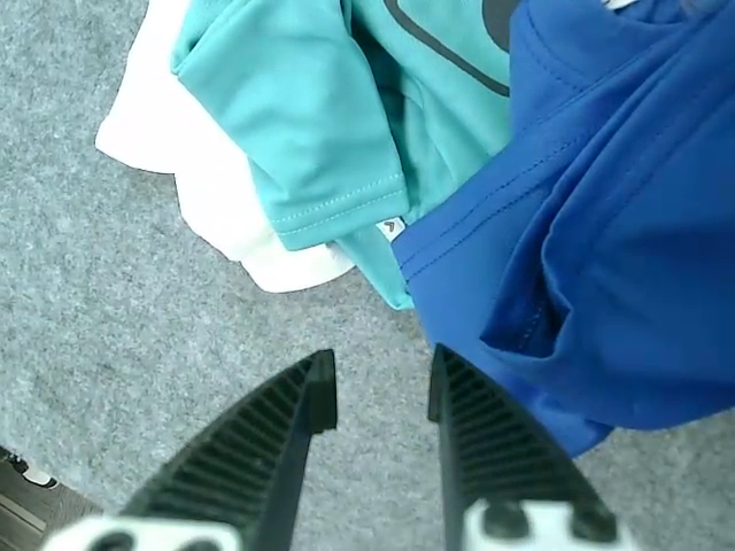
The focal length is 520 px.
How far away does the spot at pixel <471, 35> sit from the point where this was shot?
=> Approx. 188 mm
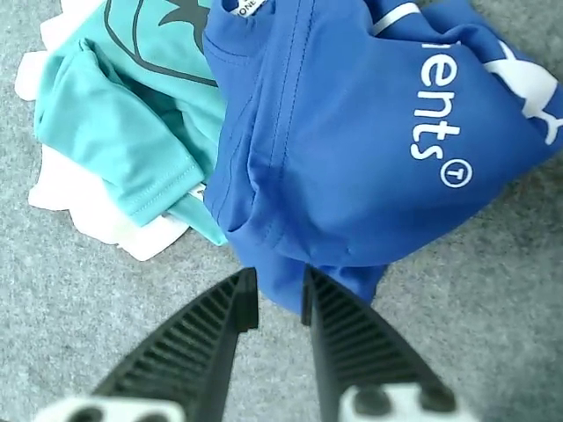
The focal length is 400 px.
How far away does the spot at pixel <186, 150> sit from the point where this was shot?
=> Approx. 249 mm
